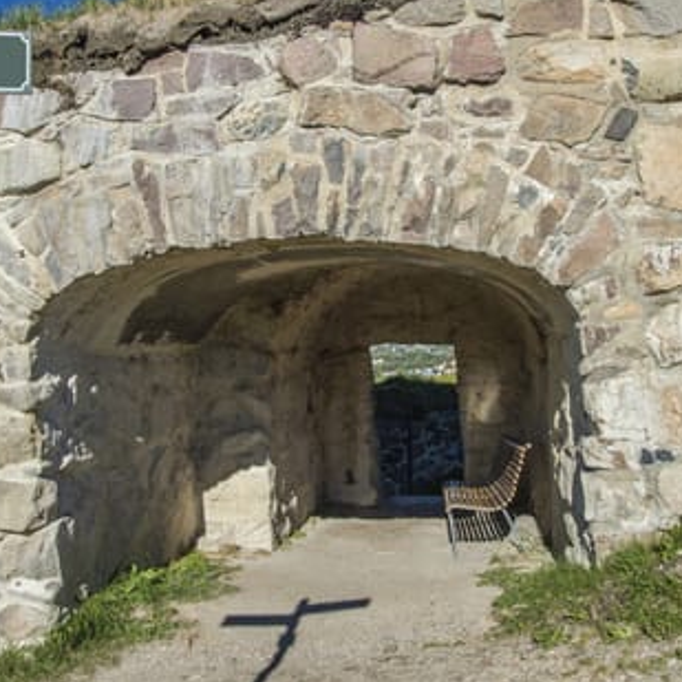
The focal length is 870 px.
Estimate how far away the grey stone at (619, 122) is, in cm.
402.7
